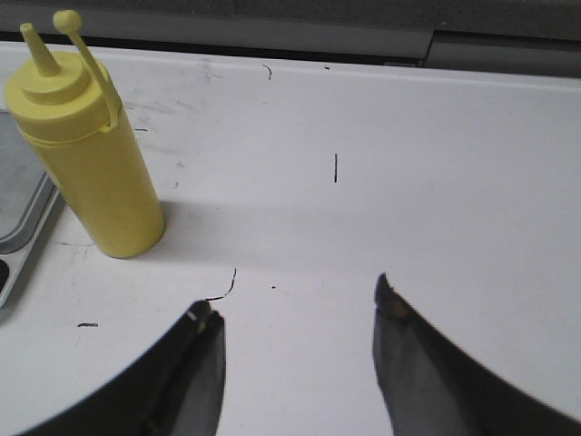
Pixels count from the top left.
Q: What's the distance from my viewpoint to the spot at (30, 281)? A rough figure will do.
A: approximately 15 in
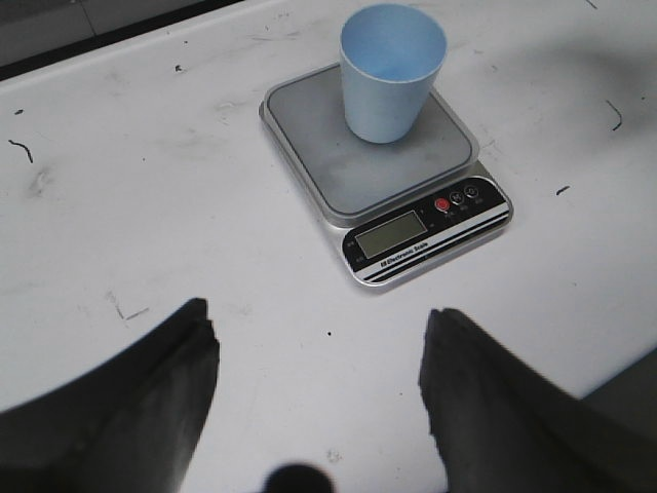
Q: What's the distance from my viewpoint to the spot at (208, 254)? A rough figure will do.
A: approximately 16 in
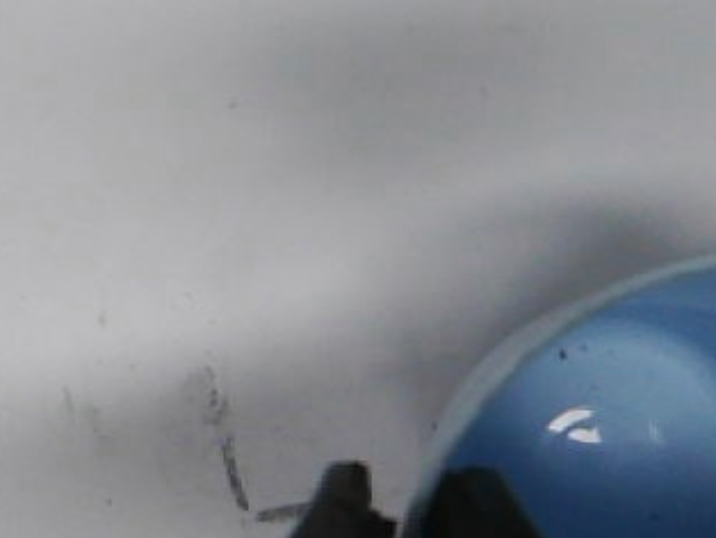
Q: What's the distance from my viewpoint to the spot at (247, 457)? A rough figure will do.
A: approximately 8 in
